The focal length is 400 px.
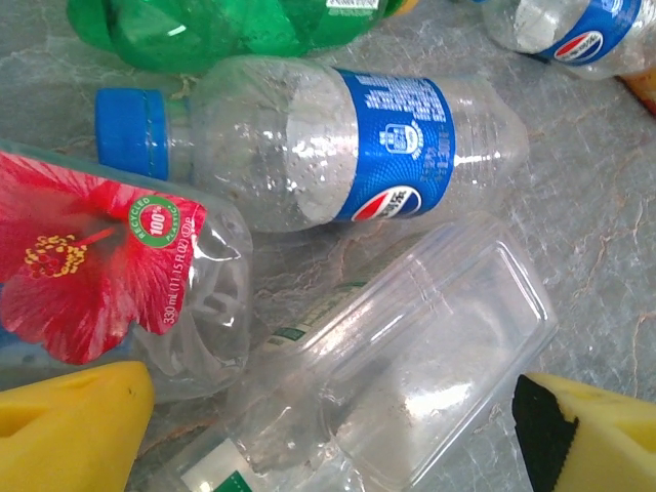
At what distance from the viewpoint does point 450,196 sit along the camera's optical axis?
0.499 feet

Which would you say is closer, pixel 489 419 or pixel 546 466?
pixel 546 466

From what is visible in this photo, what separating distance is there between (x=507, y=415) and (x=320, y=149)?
179mm

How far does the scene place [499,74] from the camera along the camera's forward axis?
10.26 inches

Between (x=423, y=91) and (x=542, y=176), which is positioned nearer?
(x=423, y=91)

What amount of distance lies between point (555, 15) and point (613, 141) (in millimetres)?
133

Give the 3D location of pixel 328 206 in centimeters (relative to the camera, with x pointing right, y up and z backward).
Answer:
(0.2, 1.3, -12.9)

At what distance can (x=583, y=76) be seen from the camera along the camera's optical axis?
0.30m

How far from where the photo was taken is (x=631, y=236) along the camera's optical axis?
0.30m

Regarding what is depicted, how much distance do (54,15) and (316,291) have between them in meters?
0.14

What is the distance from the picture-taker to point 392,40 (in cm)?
21.9

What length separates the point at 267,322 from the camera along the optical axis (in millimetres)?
158

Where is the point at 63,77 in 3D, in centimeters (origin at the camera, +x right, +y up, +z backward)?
(-9.0, 5.9, -13.9)

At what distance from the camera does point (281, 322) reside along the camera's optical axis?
0.528ft

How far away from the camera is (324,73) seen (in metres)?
0.12

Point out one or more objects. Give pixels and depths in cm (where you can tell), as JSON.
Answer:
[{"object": "clear ribbed bottle", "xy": [410, 379]}, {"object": "red-flower bottle", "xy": [113, 267], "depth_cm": 9.2}, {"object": "green bottle", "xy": [236, 26]}, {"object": "blue-label bottle", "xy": [359, 154], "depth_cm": 12.4}]

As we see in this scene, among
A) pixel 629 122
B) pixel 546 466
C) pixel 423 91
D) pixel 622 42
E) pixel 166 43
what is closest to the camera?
pixel 546 466
